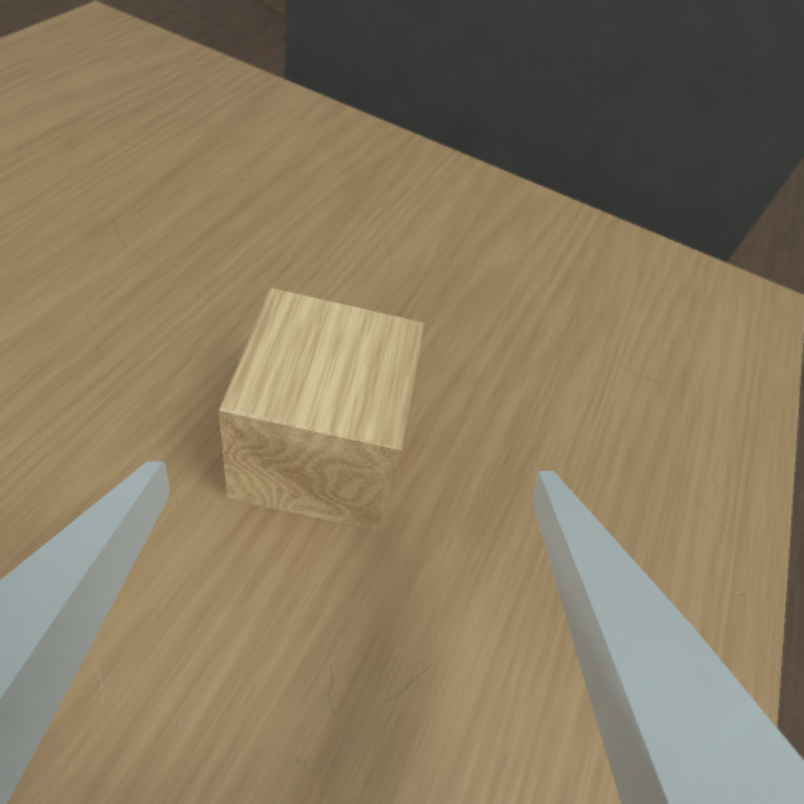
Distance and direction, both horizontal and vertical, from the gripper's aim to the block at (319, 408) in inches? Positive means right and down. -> (-0.5, -0.2)
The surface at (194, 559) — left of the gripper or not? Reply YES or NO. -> YES
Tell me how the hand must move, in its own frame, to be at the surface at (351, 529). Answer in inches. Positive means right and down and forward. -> (-0.2, +2.0, +1.8)
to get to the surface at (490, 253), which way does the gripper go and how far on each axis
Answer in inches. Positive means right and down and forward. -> (+2.4, -0.5, +7.9)
